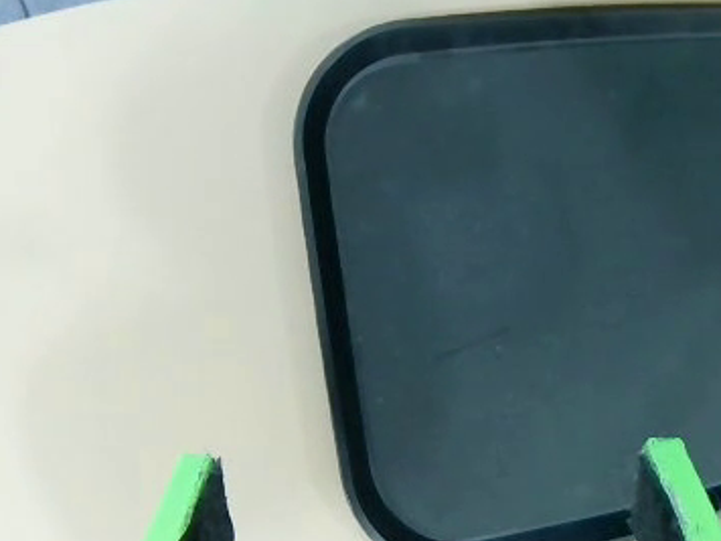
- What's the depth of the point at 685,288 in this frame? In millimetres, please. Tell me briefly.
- In camera coordinates, the point at 685,288 has a depth of 346 millimetres.
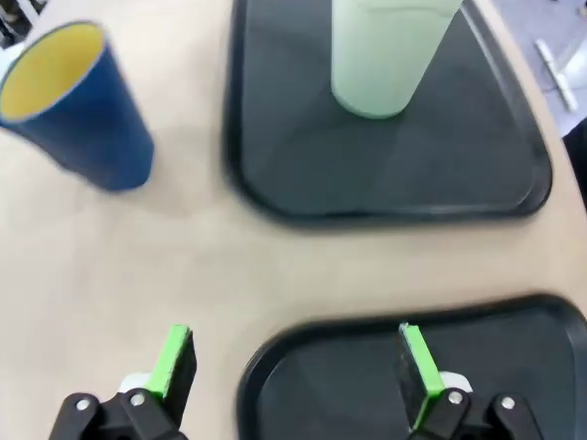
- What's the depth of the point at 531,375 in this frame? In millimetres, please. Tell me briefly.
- In camera coordinates, the point at 531,375 has a depth of 198 millimetres.
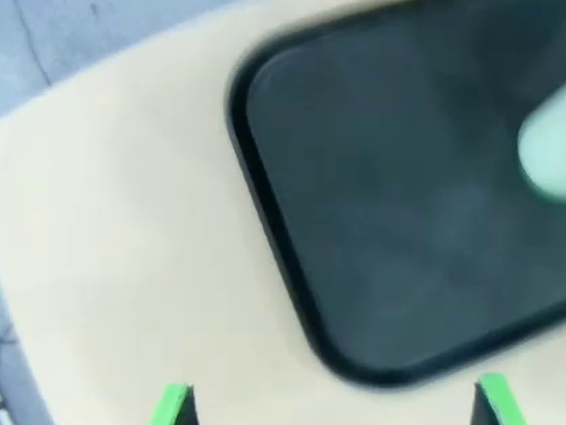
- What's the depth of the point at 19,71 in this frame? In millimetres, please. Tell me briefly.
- In camera coordinates, the point at 19,71 has a depth of 1303 millimetres.
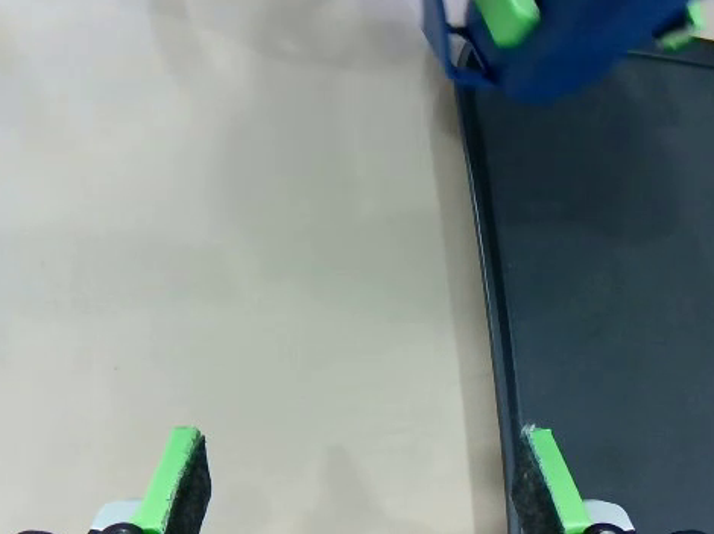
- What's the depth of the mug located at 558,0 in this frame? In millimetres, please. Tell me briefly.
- In camera coordinates, the mug located at 558,0 has a depth of 135 millimetres.
